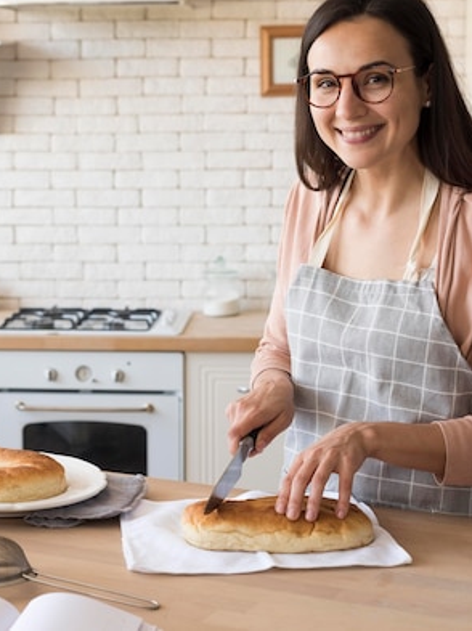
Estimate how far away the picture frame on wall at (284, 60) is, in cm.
430.9
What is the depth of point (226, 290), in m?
4.355
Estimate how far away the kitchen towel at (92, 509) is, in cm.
192.5
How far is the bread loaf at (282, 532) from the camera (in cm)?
174.1
